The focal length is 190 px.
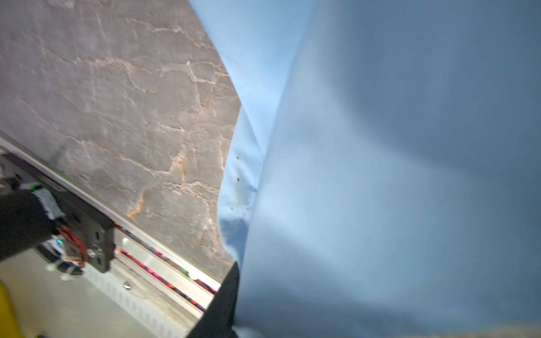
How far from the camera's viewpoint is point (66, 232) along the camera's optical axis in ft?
0.70

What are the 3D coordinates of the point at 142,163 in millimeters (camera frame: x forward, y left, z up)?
(161, 111, 0)

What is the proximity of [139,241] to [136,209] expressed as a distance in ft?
0.13

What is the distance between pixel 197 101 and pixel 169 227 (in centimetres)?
11.0

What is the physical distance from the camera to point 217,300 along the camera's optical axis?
0.228 ft

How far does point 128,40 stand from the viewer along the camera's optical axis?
0.440ft

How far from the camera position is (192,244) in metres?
0.16

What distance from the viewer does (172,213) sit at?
6.40 inches

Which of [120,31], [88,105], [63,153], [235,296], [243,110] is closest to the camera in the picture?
[235,296]

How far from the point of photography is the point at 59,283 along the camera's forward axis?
0.29 metres

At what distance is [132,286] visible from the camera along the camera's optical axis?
8.44 inches

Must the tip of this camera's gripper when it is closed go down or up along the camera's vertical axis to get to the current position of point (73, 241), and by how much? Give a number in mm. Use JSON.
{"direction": "down", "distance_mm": 32}

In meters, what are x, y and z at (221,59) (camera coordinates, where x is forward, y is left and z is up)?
(0.112, 0.030, 0.058)

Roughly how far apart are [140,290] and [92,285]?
0.10 m

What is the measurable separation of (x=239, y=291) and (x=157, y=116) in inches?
5.02

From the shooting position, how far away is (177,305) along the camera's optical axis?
0.640 feet

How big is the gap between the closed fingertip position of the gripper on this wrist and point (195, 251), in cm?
9.8

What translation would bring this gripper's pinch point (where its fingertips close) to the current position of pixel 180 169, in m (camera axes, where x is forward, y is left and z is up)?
(0.052, 0.070, 0.046)

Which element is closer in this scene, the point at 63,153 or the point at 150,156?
the point at 150,156

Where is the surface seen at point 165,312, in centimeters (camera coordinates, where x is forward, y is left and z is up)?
(20.4, 11.6, -15.0)

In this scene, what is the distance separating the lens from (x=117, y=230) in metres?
0.20

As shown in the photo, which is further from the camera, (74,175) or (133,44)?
(74,175)

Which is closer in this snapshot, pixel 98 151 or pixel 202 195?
pixel 202 195

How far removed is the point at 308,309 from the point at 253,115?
3.58 inches

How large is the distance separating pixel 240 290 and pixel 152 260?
0.17m

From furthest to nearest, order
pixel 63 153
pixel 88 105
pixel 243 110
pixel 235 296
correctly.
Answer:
pixel 63 153, pixel 88 105, pixel 243 110, pixel 235 296

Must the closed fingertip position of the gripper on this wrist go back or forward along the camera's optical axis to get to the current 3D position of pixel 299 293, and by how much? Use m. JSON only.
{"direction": "back", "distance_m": 0.019}
